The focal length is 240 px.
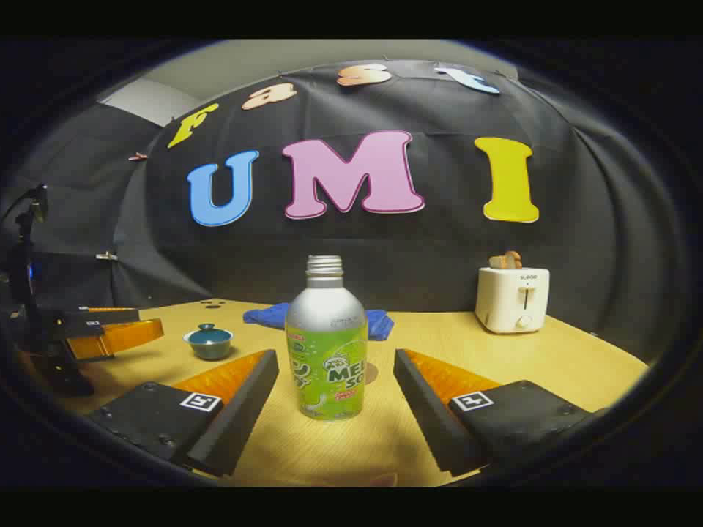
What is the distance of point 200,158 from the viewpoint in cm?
53.9

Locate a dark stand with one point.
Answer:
(23, 278)

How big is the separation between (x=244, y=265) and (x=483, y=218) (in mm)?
671

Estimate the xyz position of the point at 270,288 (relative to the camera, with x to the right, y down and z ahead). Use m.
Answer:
(-0.231, 0.079, 0.637)

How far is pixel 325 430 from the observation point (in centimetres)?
16.8

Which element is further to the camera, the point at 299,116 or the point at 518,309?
the point at 299,116

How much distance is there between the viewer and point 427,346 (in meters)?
0.377

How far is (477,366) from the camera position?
0.280 metres

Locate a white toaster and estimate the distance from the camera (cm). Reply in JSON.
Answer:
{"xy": [514, 297], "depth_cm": 37.2}

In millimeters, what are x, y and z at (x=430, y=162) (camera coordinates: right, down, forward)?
(203, -288, 514)

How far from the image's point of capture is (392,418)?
0.609ft

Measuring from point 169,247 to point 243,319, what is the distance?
433 mm

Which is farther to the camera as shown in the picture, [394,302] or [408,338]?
[394,302]

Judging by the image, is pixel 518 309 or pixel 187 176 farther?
pixel 187 176

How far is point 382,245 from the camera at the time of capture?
0.573 m

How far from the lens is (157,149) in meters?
0.543

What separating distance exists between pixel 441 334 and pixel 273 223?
510 millimetres

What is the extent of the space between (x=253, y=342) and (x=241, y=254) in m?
0.340

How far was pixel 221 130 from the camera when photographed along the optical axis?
0.542 metres

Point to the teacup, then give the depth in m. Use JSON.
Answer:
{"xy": [207, 342], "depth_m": 0.270}
